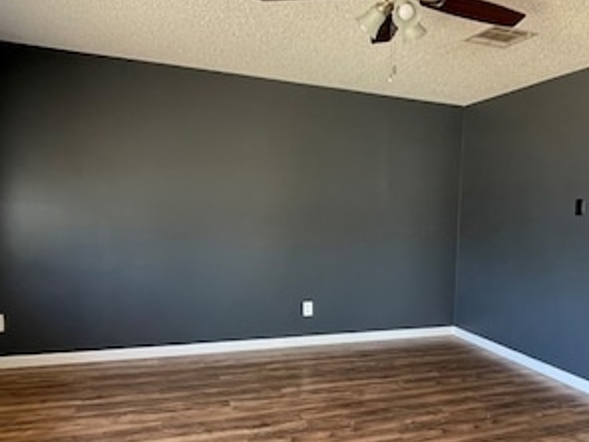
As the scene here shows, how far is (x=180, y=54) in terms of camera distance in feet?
13.3

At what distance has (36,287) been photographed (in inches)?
167

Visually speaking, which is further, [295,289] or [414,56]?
[295,289]

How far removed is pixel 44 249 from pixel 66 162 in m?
0.67

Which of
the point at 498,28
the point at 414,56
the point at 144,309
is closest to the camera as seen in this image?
the point at 498,28

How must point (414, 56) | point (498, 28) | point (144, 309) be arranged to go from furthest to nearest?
point (144, 309), point (414, 56), point (498, 28)

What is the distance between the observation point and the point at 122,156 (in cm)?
434

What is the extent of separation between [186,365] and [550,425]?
2.70m

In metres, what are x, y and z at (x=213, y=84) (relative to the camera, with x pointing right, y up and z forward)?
(-0.59, 1.08, 4.48)

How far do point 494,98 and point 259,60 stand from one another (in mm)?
2111

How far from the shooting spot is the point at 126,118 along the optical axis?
14.2ft

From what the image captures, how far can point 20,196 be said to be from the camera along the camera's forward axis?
420cm

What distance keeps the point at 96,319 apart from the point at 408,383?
8.07 ft

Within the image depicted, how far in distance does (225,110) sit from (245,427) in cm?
256

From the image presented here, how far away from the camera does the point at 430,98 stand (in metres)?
4.87

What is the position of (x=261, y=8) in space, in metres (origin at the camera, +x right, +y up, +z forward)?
(-0.14, 1.14, 3.00)

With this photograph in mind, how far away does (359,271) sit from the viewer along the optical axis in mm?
4857

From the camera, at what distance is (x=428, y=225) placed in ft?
16.5

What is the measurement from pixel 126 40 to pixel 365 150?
6.89 feet

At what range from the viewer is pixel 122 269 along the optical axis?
436 cm

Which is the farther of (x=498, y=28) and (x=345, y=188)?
(x=345, y=188)

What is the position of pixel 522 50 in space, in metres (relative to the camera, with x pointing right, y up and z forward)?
(1.51, 1.11, 3.30)

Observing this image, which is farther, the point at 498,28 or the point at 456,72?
the point at 456,72
